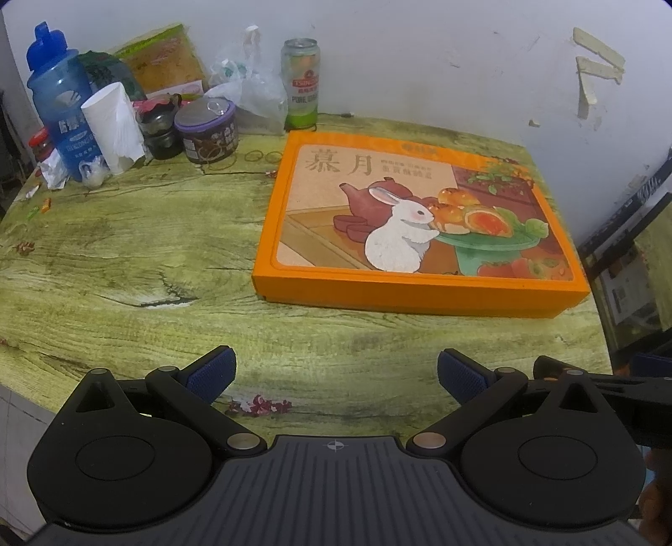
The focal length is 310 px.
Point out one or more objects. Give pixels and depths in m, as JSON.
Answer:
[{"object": "green wood-grain tabletop", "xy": [126, 252], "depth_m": 0.365}]

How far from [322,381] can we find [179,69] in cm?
57.9

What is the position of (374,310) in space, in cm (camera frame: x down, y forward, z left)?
(3.8, 34.3, -4.1)

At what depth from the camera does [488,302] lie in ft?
1.032

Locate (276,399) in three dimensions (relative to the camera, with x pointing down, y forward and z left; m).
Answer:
(0.123, 0.291, 0.060)

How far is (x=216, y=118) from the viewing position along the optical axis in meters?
0.406

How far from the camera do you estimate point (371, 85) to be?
1.623 feet

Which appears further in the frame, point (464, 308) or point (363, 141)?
point (363, 141)

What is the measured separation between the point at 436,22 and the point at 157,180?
20.92 inches

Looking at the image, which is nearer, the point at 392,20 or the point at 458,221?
the point at 458,221

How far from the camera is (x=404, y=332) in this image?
33.7cm

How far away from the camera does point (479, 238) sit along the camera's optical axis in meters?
0.330

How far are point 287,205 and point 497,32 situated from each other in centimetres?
47.7

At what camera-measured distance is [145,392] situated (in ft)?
0.270

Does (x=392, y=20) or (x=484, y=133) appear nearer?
(x=392, y=20)

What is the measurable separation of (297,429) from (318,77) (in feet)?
1.664

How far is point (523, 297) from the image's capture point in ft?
1.002

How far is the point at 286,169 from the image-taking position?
36.9 centimetres
